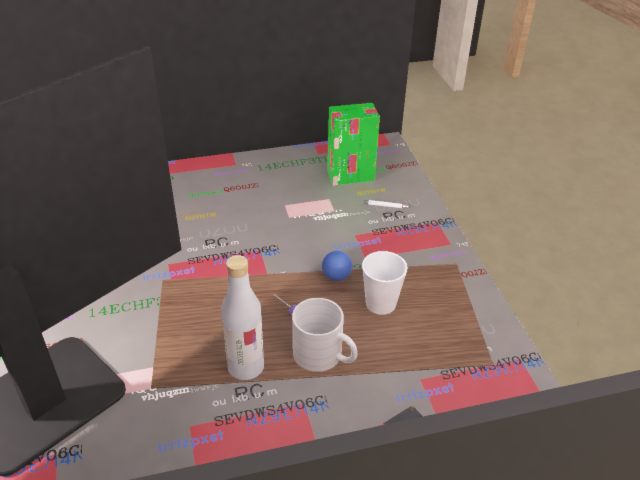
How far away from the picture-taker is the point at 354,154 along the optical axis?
1.481 metres

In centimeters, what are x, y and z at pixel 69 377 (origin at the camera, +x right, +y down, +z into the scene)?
(-40.1, 22.0, 110.4)

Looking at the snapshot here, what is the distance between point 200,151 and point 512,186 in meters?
1.767

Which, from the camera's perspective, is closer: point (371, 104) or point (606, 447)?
point (606, 447)

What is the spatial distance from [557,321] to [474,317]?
1286 mm

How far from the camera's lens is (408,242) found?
1.382 m

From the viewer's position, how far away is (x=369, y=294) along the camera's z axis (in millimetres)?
1204

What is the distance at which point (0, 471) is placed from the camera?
3.207ft

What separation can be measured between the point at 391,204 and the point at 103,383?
2.251 feet

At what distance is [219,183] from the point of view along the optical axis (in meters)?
1.523

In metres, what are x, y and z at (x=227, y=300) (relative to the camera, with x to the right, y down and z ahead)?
(-0.137, 0.090, 1.023)

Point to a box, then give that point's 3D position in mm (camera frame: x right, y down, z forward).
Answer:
(352, 143), at (69, -204, 1461)

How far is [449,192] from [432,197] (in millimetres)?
1478

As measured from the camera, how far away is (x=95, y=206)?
97.1 cm

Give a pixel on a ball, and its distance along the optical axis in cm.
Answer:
[337,265], 125.4 cm

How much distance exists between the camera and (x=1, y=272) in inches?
35.28

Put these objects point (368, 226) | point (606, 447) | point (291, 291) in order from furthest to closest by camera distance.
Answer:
point (368, 226), point (291, 291), point (606, 447)

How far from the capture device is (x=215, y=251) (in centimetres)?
135.2

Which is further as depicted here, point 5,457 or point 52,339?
point 52,339
